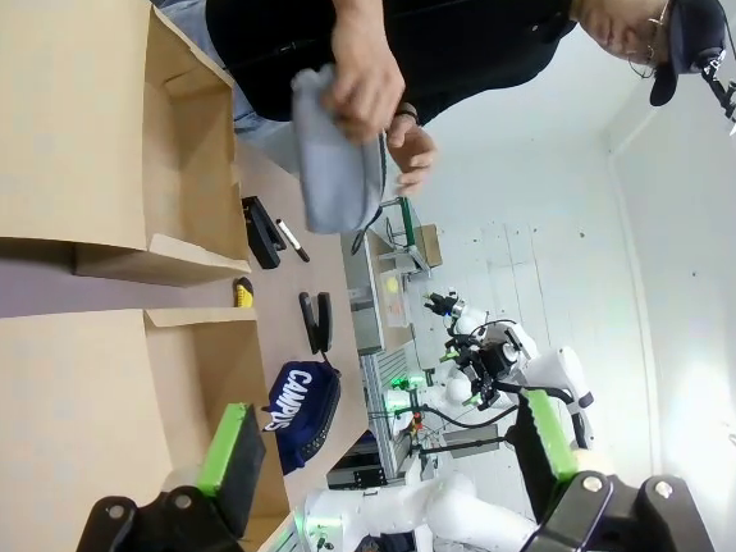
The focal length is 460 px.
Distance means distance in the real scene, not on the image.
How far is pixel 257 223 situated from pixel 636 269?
3.103 metres

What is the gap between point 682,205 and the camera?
2266 millimetres

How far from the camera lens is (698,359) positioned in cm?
223.7

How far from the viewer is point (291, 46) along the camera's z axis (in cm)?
63.6

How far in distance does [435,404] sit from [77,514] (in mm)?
1963

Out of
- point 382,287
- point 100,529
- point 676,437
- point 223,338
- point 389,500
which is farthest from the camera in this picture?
point 676,437

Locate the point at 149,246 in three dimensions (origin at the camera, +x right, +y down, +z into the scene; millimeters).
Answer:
(-162, -22, 317)

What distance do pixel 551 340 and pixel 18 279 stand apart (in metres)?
3.238

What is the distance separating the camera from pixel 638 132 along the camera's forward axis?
8.635 ft

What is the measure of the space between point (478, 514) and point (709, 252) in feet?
6.961

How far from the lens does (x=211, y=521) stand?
0.087 meters

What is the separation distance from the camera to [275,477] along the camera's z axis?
0.470 meters

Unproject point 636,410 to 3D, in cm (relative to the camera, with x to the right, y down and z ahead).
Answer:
(196.1, 97.9, 290.0)

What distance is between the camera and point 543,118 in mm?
2896

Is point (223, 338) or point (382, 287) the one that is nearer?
point (223, 338)

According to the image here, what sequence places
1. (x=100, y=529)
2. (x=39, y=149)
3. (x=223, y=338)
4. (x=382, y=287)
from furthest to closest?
(x=382, y=287), (x=223, y=338), (x=39, y=149), (x=100, y=529)

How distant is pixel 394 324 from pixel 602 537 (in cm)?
206.0

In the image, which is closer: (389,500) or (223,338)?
(223,338)

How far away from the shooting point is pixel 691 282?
7.451 ft

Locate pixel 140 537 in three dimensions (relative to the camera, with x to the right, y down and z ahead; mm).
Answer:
(-51, 57, 83)

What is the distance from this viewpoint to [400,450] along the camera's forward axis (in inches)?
82.64

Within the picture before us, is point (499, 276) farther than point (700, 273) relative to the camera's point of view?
Yes

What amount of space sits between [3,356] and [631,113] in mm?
3349
